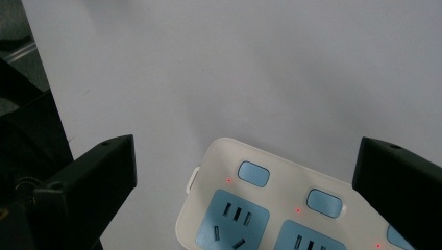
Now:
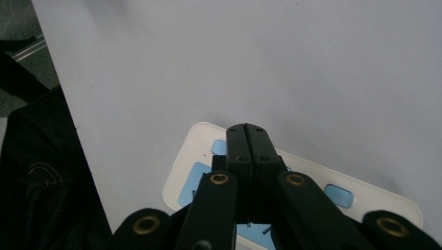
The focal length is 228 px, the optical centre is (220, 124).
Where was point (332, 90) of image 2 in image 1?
[378, 97]
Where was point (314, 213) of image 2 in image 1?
on the gripper
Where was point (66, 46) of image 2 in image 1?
[58, 44]
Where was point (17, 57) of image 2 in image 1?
[11, 58]
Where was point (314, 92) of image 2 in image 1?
[356, 100]
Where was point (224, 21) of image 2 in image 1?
[244, 15]
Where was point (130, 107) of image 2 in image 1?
[133, 116]
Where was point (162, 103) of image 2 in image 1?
[171, 112]
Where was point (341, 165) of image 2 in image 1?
hidden
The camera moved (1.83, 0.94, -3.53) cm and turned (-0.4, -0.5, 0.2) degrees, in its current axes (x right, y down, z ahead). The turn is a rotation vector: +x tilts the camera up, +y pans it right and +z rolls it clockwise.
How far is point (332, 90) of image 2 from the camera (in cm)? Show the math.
Same point in image 1: (378, 97)
Lens distortion: small
Without the rotation = (378, 97) rotated by (0.4, 0.5, -0.2) degrees = (381, 95)
Shift in x = 381 - 332 = 49 px
Pixels from centre = 381 - 220 = 161 px
Depth = (focal length · move right - pixels from centre · move ahead) / shift = (228 · 1.83 - 161 · (-3.53)) / 49 = (417.24 - (-568.33)) / 49 = 985.57 / 49 = 20.1 cm
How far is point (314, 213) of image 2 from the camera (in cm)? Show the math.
Same point in image 1: it moves with the camera, so can't triangulate
Depth by eye ≈ 5.5 cm
